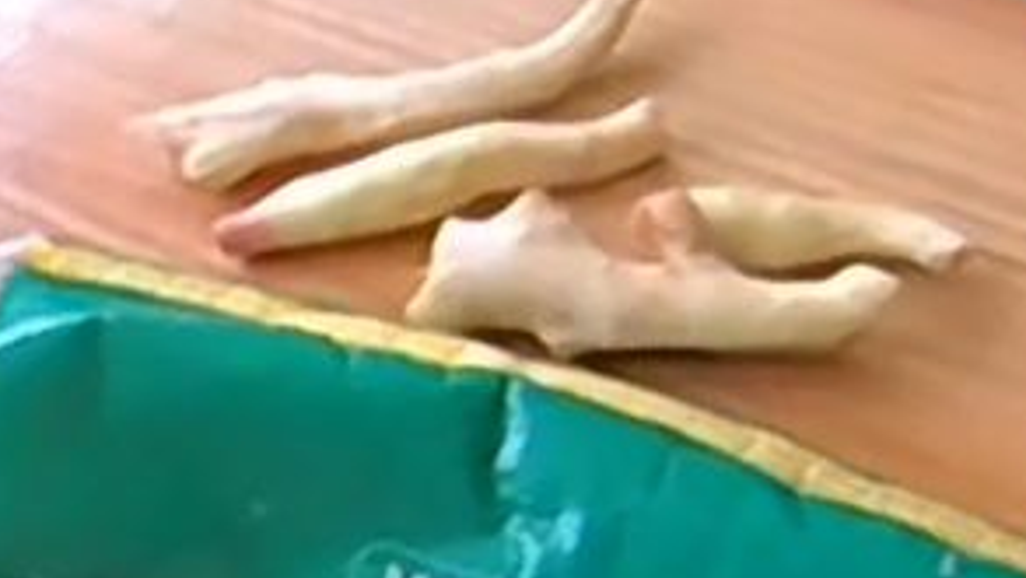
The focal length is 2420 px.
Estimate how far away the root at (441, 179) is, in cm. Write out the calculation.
Opposite edges: (219, 232), (664, 122)
True size ~ 10.0 cm
Size in pixels = sqrt((664 - 219)**2 + (232 - 122)**2) = 458 px
Depth = focal length * true size / size in pixels = 2420 * 10.0 / 458 = 52.8 cm
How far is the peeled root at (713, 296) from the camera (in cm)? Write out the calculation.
Opposite edges: (424, 269), (961, 258)
True size ~ 11.3 cm
Size in pixels = sqrt((961 - 424)**2 + (269 - 258)**2) = 537 px
Depth = focal length * true size / size in pixels = 2420 * 11.3 / 537 = 50.9 cm
